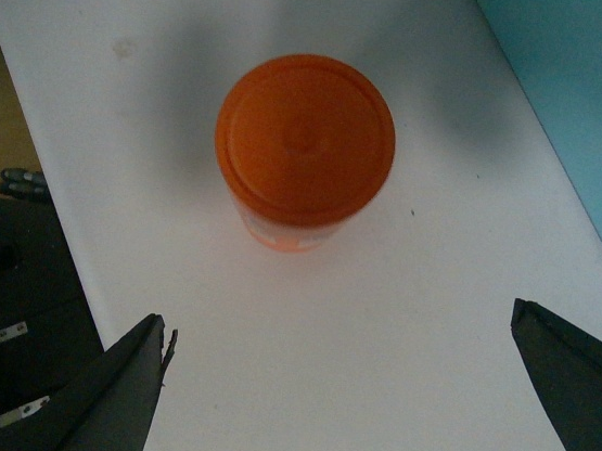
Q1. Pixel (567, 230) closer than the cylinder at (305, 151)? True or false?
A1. False

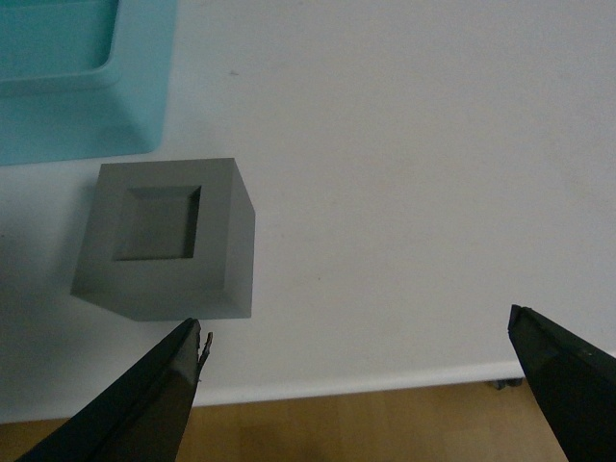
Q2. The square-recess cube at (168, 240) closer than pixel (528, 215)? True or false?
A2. True

